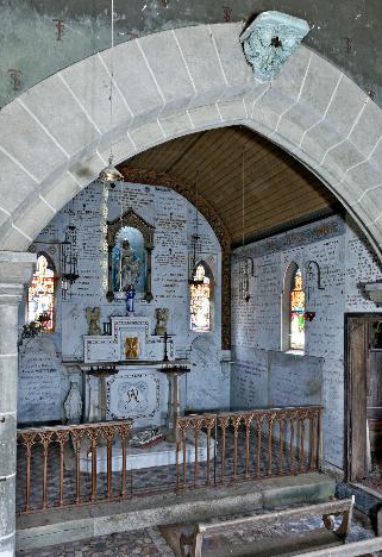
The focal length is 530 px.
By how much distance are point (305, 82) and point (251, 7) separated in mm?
779

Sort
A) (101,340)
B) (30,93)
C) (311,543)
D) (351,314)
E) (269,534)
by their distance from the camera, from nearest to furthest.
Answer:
1. (30,93)
2. (311,543)
3. (269,534)
4. (351,314)
5. (101,340)

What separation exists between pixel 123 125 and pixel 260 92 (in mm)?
1304

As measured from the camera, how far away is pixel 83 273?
10361 millimetres

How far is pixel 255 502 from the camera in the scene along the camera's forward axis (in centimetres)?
651

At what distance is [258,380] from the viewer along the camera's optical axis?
10.4 meters

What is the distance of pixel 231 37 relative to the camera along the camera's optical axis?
4344mm

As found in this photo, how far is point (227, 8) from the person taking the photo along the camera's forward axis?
439 centimetres

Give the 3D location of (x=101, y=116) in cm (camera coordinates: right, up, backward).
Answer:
(-66, 121, -392)

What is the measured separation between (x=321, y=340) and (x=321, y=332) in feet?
0.41

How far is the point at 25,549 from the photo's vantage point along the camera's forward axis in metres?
5.52

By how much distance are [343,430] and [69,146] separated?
545 centimetres

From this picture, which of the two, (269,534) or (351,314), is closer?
(269,534)

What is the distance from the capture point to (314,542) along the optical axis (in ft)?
14.5

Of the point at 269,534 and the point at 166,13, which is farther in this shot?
the point at 269,534

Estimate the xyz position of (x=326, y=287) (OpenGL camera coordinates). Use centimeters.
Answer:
(202, -13, -790)

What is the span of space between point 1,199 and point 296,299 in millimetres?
6586

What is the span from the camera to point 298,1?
4687 millimetres

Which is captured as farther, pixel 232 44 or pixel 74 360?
pixel 74 360

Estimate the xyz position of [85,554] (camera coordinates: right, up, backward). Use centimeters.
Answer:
(-107, -277, -543)

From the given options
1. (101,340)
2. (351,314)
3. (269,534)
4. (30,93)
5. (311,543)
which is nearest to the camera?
(30,93)

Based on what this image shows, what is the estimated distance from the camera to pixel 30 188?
3749mm

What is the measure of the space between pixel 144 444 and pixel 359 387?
335cm
